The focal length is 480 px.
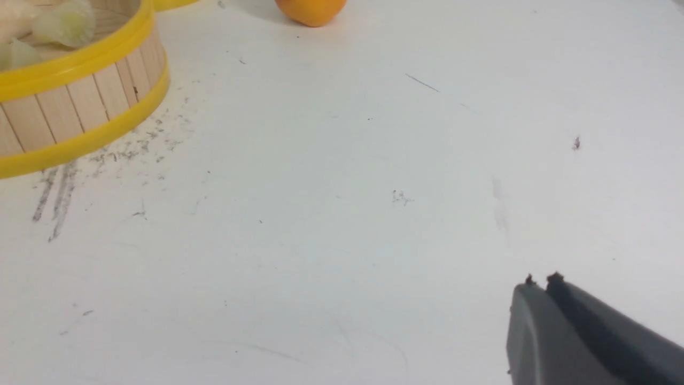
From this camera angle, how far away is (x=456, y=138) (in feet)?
1.202

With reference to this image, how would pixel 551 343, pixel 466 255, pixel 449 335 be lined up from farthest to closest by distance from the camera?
pixel 466 255 > pixel 449 335 > pixel 551 343

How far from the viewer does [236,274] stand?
10.55 inches

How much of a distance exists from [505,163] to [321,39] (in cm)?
23.7

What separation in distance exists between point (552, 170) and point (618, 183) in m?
0.042

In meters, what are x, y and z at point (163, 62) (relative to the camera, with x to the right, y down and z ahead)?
(-0.153, -0.113, 0.396)

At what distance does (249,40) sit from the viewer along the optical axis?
1.564 ft

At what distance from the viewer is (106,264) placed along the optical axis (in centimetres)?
27.1

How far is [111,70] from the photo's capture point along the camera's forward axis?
1.083ft

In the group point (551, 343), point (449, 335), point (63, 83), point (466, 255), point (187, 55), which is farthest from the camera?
point (187, 55)

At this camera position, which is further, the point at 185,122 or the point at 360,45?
the point at 360,45

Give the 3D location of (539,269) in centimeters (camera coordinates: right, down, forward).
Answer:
(10.6, 3.9, 27.5)

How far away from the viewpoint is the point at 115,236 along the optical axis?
0.286 metres

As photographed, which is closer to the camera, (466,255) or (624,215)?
(466,255)

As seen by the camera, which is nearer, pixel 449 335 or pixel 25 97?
pixel 449 335

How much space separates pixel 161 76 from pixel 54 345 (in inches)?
9.01

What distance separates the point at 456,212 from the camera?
30.7 cm

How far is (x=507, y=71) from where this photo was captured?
0.442m

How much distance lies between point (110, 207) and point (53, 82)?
0.279 ft

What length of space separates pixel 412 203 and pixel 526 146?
11.0 cm

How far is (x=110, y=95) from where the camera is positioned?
0.337 meters

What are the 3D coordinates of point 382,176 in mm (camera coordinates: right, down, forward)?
(21, -17, 332)

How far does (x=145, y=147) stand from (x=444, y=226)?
0.217 meters
